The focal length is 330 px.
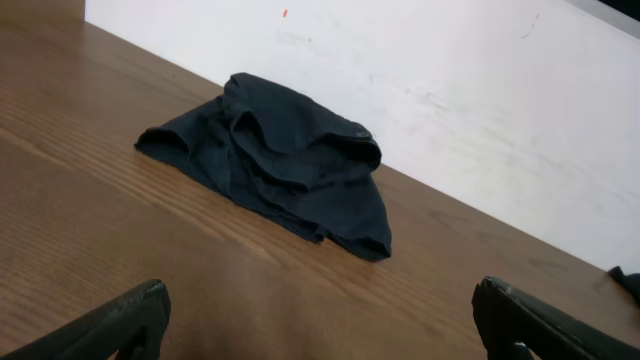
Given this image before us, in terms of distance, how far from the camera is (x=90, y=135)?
14.16 inches

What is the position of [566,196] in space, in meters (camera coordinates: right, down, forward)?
(0.454, 0.029, 0.597)

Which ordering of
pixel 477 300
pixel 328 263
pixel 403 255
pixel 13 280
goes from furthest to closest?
1. pixel 403 255
2. pixel 328 263
3. pixel 13 280
4. pixel 477 300

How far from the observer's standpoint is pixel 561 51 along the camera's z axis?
0.497 metres

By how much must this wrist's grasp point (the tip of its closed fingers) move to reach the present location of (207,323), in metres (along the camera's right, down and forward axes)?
(-0.086, 0.075, 0.150)

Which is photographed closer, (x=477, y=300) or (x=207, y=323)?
(x=477, y=300)

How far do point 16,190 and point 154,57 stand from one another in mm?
412

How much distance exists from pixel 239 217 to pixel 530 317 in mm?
312

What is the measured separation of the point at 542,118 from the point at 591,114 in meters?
0.072

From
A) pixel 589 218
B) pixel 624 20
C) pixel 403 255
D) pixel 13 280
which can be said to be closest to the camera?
pixel 13 280

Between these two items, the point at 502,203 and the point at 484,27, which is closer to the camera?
the point at 484,27

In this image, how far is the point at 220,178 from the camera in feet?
1.194

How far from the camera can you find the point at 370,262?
38.0cm

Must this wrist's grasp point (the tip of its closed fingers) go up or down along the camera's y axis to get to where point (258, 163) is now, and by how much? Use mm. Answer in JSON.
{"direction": "up", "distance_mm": 54}

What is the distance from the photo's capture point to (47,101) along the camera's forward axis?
37.7 cm

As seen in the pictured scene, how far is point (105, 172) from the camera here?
1.066 feet

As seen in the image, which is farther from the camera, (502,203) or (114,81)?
(502,203)

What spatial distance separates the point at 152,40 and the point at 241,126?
1.170 ft

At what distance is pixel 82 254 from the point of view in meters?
0.248

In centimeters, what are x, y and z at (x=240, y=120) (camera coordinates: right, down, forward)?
(-9.7, -7.2, 38.7)

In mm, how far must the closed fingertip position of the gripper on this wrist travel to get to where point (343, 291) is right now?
246

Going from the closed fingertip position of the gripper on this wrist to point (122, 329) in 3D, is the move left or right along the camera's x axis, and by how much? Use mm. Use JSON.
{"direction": "left", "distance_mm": 45}

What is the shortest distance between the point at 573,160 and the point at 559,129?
67 mm

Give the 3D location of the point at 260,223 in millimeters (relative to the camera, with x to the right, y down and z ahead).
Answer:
(-68, 47, 358)

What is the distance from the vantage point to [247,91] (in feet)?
1.532

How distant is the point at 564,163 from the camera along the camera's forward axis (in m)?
0.570

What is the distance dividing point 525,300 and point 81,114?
1.528 feet
